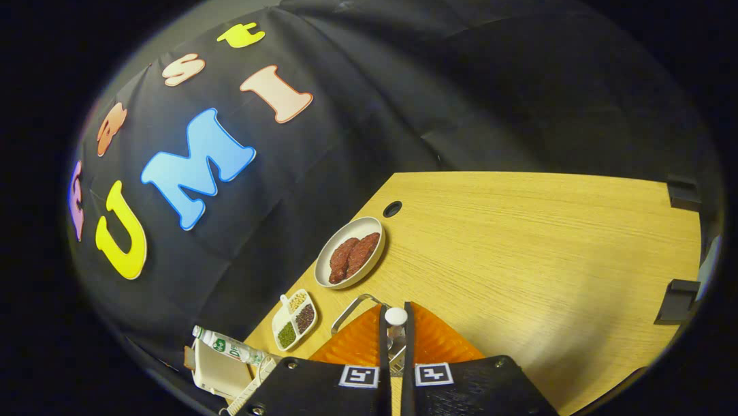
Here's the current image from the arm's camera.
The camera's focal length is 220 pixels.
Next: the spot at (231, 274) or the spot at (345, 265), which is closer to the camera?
The spot at (345, 265)
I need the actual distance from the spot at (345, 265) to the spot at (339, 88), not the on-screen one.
73.1 centimeters
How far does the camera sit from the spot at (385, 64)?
63.2 centimeters
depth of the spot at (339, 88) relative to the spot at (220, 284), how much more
18.2 centimeters
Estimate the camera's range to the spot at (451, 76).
54.0 centimeters
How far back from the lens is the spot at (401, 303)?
28.3 centimeters
